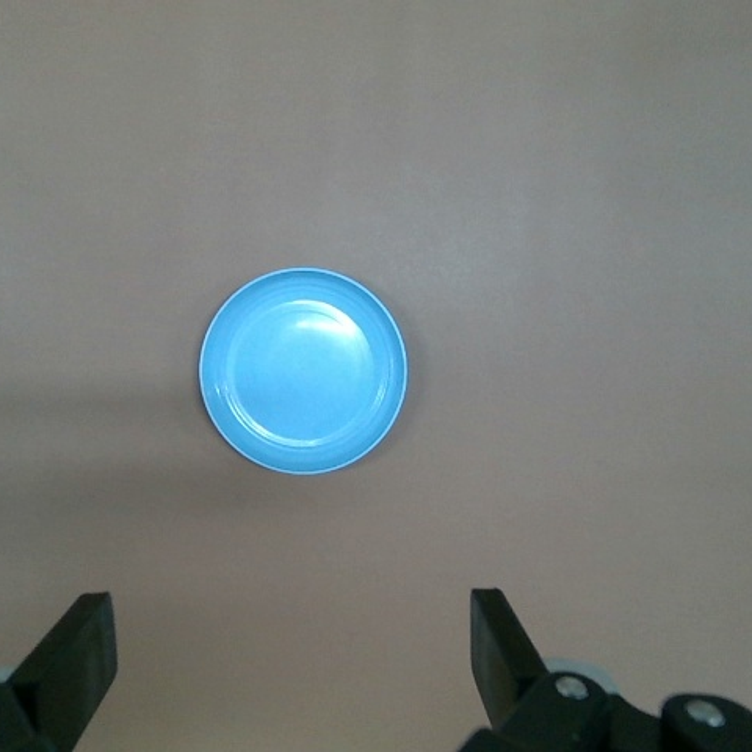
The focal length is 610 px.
Question: By how much should the gripper move forward to bring its tips level with the blue plate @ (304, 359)?
1. 43.5 centimeters
2. 10.2 centimeters
3. 21.0 centimeters
Answer: 1. 43.5 centimeters

Question: In the image seen by the wrist camera, must the arm shift upward or downward to aim at the blue plate?
1. down
2. up
Answer: 2. up

